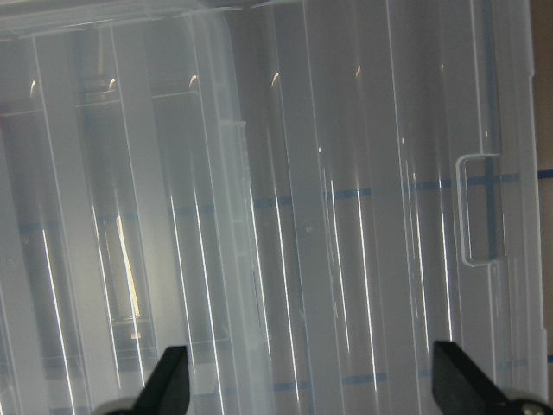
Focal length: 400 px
The spot at pixel (287, 140) is how far from the camera? Reply in plain English.
Its depth is about 31.4 cm.
Please tell me the depth of the spot at pixel (444, 199) as seen from the camera. Reply in plain English.
Its depth is about 31.5 cm.
Is the spot at pixel (301, 55) at less than 13 cm from the camera? Return a boolean.
False
For this image, determine the depth of the spot at pixel (246, 28). Reply in plain English.
Looks like 30.8 cm.
